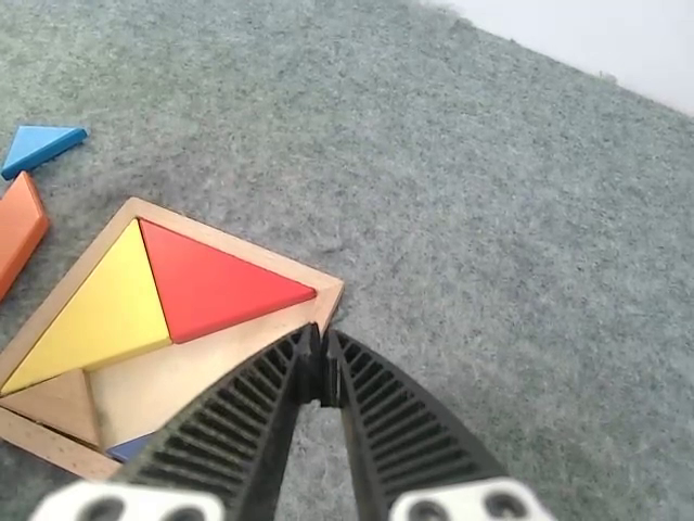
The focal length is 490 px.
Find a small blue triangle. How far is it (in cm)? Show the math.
Pixel: (42, 147)
Opposite edges: (29, 126), (48, 161)
Apparent span = sqrt((48 - 29)**2 + (161 - 126)**2) = 40 px
Real span ~ 2.3 cm
Distance = focal length * real span / apparent span = 490 * 2.3 / 40 = 28.2 cm
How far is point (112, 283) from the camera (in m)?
0.229
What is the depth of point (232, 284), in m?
0.235
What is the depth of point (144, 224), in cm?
24.7
